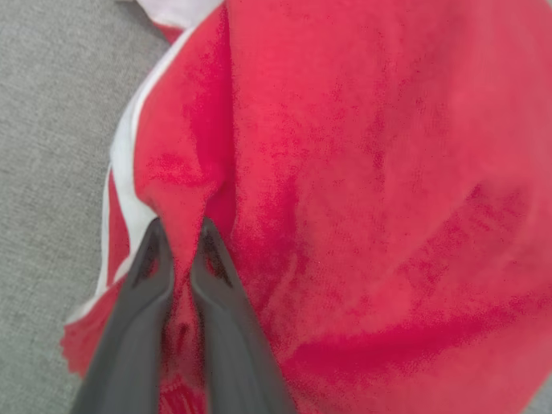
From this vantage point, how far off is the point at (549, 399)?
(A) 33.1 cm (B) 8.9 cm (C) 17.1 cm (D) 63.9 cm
C

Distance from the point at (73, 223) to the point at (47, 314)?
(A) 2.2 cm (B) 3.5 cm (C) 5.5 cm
B

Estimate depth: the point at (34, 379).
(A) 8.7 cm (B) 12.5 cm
B

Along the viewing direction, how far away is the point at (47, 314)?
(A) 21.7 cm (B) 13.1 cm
B

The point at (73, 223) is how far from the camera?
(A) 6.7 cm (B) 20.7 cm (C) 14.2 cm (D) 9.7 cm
C

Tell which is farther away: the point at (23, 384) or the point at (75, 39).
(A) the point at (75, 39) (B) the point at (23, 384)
A

